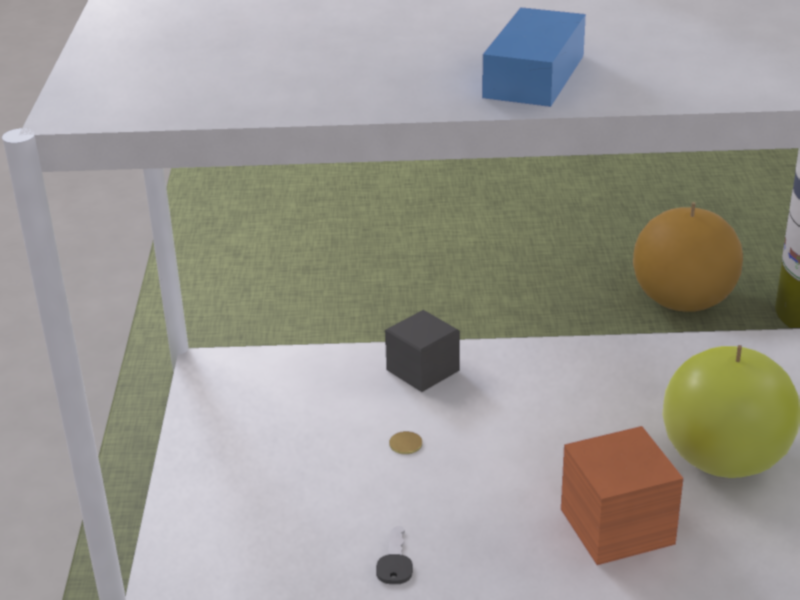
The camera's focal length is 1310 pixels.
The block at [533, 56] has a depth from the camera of fifty-two centimetres.
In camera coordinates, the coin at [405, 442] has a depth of seventy-eight centimetres.
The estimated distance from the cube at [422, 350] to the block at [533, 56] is thirty-two centimetres.
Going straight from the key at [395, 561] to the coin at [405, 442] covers ten centimetres.
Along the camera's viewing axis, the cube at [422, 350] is eighty-one centimetres out.
